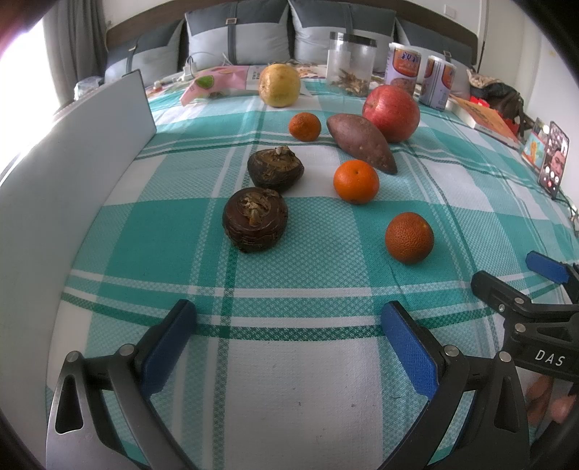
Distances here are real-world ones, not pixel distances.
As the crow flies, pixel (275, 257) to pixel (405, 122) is 188 millimeters.
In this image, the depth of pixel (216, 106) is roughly 287 millimeters.
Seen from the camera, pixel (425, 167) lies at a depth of 190 millimeters.
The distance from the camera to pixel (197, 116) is 267 millimeters.
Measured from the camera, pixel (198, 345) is 99 millimeters away.
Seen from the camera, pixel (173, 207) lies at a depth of 157 millimeters.
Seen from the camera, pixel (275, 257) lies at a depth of 130 millimeters.
